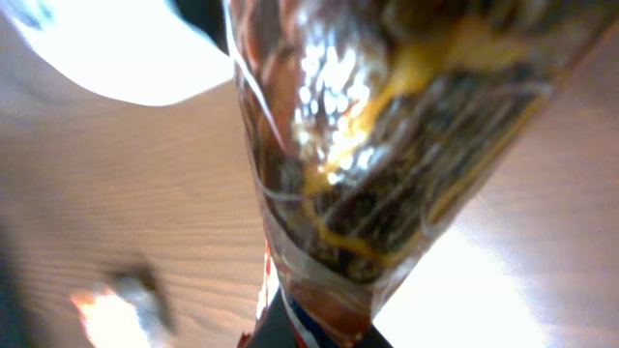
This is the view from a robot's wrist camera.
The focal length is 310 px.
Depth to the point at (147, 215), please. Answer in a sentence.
The point at (147, 215) lies at roughly 25.1 centimeters from the camera.
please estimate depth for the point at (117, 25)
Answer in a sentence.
The distance between the camera and the point at (117, 25) comes out to 14.9 centimeters.
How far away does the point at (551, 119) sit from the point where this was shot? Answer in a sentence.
Along the camera's viewing axis, the point at (551, 119) is 13.2 centimeters out.
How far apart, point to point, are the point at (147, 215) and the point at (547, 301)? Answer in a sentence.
The actual distance between the point at (147, 215) and the point at (547, 301) is close to 26.5 centimeters.
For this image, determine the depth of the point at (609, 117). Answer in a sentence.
The range from the camera to the point at (609, 117) is 12.4 centimeters.
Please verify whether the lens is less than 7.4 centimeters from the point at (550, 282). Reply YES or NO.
NO
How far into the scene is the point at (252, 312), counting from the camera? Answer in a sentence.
The point at (252, 312) appears at a camera distance of 22.6 centimeters.
